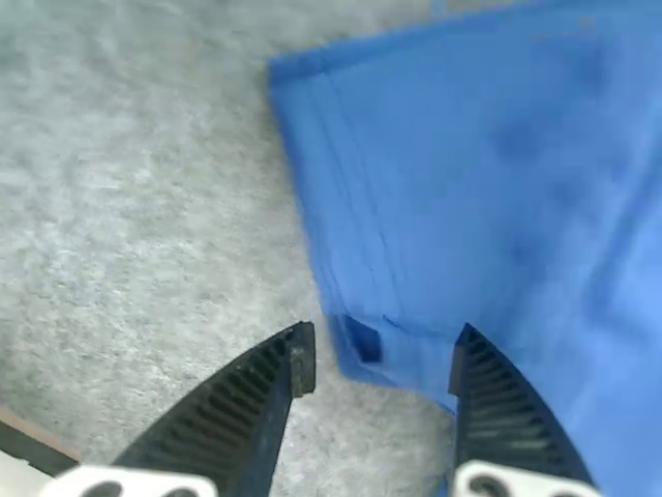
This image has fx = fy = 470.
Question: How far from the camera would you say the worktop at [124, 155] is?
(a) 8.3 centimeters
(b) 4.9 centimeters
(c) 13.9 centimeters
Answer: c

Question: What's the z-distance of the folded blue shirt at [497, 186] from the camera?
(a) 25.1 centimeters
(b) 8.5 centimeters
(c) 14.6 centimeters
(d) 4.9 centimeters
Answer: c

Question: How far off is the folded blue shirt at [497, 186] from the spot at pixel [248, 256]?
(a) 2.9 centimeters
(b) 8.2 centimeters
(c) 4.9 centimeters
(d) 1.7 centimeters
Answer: b

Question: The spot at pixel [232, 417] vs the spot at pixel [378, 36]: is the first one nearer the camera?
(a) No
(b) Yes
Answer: b

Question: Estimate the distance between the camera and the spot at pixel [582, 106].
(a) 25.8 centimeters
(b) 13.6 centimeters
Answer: b

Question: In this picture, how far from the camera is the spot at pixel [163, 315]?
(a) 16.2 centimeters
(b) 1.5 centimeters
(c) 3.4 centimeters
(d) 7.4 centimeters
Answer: a

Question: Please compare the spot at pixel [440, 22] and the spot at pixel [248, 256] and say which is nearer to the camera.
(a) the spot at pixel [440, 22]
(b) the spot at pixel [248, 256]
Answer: a

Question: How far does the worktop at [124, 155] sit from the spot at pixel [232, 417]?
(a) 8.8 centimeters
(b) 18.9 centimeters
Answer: a

